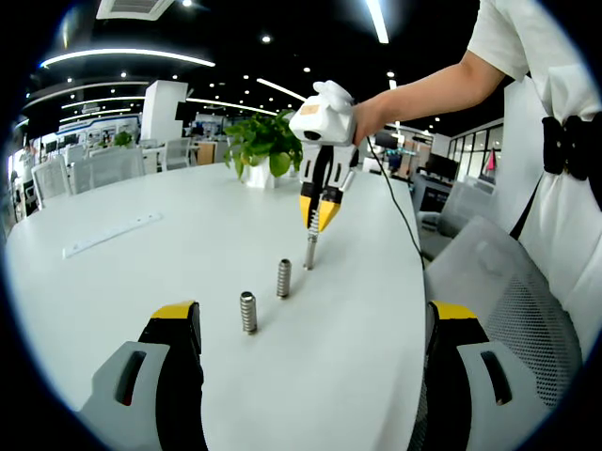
Operator: How far back from the lens is point (430,350)? Round it. Write numbers in words.
Robot: Six centimetres.
Operator: So how far is point (449,213) from point (219,193)? Round it. Write numbers in words.
Robot: One hundred sixty-three centimetres.
Operator: Which is at less depth: point (449,213) or point (448,272)?
Robot: Point (448,272).
Operator: how far is point (430,350) from point (448,272) in real life
Round it. Write numbers in words.
Robot: Twenty-nine centimetres.
Operator: what is distance between point (220,340) and point (384,366)
Round it. Write numbers in words.
Robot: Eighteen centimetres.
